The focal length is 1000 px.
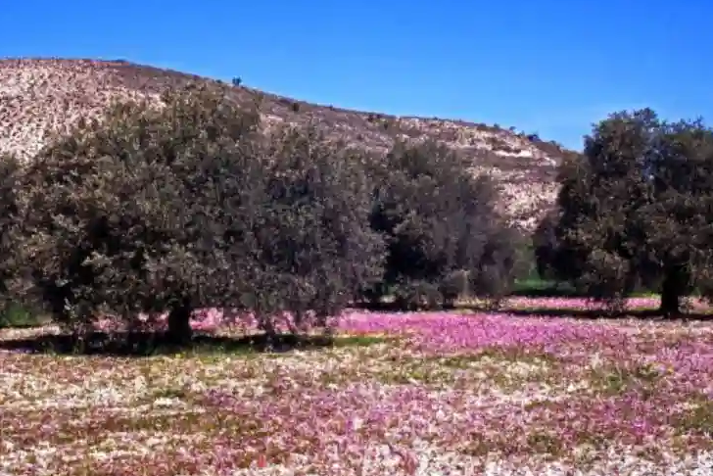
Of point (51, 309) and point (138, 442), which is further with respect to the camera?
point (51, 309)

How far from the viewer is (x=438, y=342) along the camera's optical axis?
1188 inches

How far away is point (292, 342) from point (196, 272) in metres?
5.55

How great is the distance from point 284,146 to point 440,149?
22914mm

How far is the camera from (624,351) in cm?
2734

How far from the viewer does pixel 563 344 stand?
29081 millimetres

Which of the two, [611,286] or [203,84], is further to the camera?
[611,286]

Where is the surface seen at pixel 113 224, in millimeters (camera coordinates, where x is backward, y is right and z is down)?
(-27137, -6564, -354)

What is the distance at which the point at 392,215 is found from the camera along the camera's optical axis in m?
46.7

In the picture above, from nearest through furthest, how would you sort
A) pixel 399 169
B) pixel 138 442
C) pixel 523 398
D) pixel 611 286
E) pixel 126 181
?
pixel 138 442
pixel 523 398
pixel 126 181
pixel 611 286
pixel 399 169

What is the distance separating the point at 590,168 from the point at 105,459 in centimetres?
3203

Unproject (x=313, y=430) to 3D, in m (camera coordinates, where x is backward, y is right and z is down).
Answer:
(-16.71, -0.71, 3.23)

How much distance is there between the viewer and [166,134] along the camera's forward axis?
28976mm

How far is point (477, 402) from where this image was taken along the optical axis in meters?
19.6

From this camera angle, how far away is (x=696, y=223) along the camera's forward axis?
128 ft

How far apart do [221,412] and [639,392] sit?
8.54 meters

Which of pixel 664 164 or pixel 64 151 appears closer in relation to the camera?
pixel 64 151

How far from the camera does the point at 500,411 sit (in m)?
18.5

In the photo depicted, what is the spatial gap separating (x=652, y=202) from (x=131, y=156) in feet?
72.0

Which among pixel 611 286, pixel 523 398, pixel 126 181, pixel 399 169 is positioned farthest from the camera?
pixel 399 169

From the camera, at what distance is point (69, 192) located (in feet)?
91.9

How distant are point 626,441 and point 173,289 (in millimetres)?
14418

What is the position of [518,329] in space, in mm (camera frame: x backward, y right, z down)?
(-33071, 5400, 3050)
